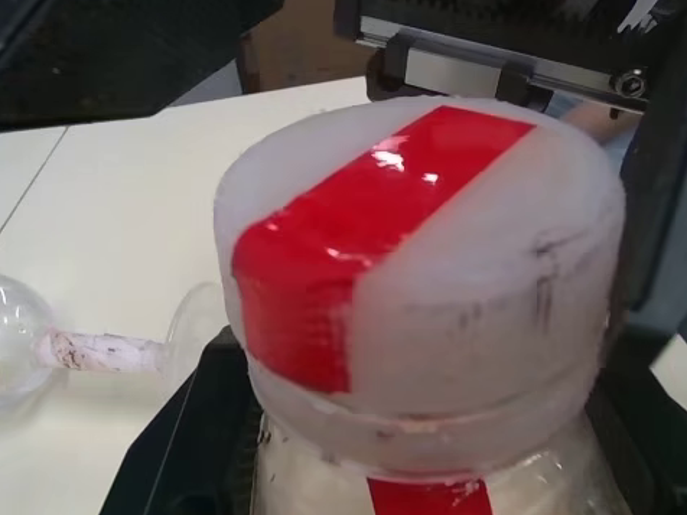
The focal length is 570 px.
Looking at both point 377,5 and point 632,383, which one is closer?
point 632,383

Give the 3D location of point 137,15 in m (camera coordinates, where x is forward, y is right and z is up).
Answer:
(0.073, -0.026, 0.030)

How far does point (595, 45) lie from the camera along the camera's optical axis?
0.11 meters

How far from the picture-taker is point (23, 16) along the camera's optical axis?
0.07 meters

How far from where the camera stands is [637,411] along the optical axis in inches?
2.61

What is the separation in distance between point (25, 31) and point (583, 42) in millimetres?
92

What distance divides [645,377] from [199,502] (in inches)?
2.20

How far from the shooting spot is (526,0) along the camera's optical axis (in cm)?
10.9

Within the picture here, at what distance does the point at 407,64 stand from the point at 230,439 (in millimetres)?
89

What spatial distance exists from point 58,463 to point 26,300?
75mm

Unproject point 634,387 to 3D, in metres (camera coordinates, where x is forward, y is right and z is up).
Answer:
(0.069, 0.036, -0.016)

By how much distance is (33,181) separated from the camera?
461 mm

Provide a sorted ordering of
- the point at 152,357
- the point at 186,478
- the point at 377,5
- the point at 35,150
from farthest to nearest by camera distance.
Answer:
the point at 35,150
the point at 152,357
the point at 377,5
the point at 186,478

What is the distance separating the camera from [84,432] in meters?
0.24

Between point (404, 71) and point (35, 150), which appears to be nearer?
point (404, 71)

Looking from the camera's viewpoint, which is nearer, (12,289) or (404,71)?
(404,71)

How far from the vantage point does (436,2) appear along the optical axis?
0.376 ft

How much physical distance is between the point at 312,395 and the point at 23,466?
231mm

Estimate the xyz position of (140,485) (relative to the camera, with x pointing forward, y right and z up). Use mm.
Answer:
(61, -22, -25)

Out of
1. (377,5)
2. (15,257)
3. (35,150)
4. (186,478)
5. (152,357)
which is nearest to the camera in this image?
(186,478)

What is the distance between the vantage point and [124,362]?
0.23m

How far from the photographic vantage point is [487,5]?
11.1cm
